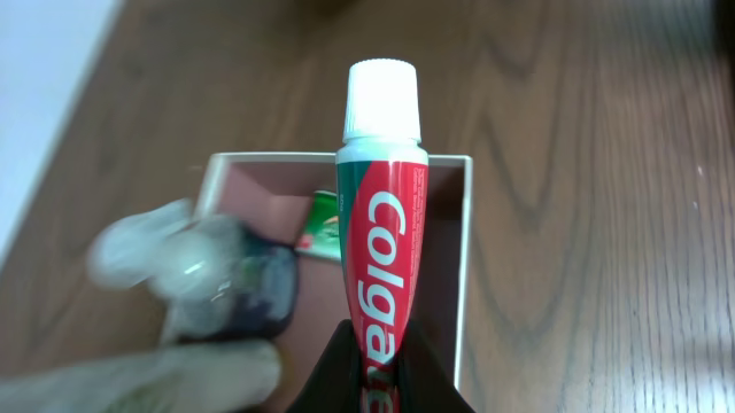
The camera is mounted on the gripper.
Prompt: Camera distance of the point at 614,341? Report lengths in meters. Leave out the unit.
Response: 0.261

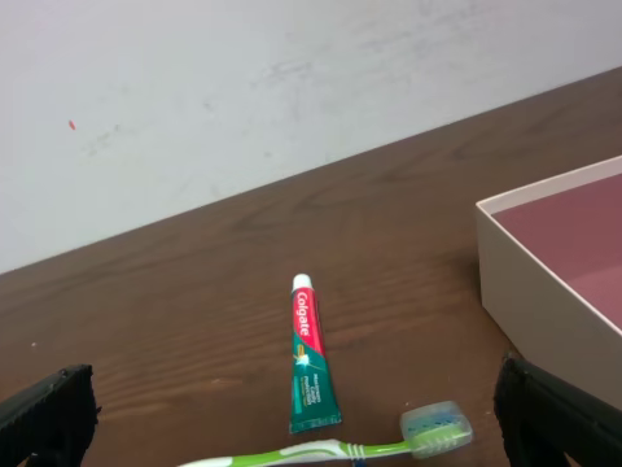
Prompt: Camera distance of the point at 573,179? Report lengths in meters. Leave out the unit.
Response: 0.283

